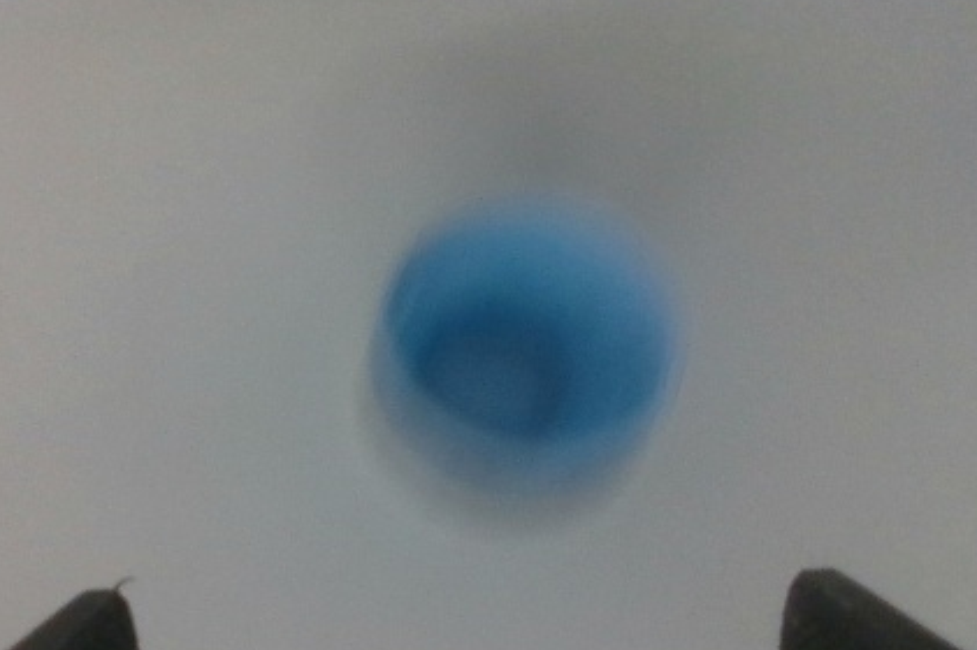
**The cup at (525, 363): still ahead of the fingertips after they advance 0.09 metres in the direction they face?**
Yes

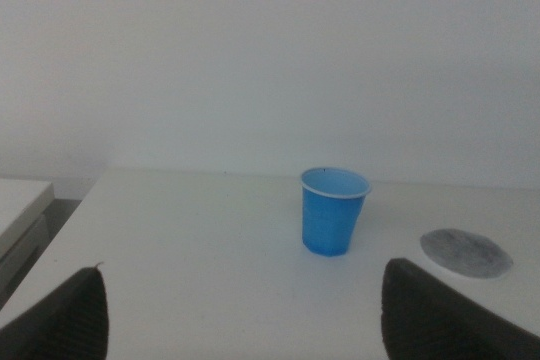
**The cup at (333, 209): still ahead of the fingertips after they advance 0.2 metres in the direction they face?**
Yes

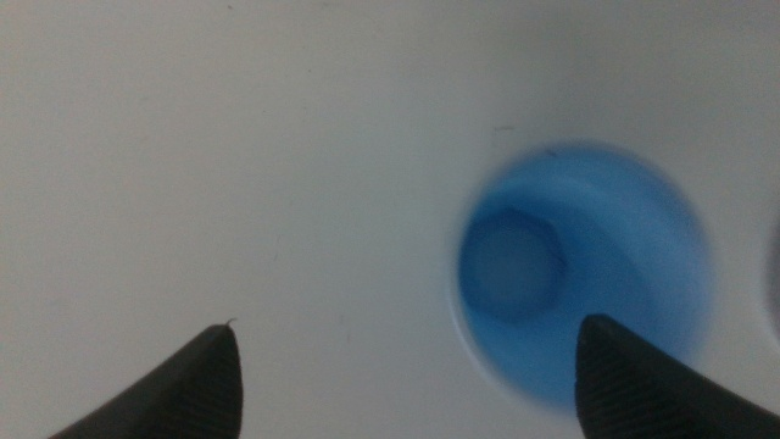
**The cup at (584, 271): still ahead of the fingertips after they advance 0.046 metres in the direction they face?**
Yes

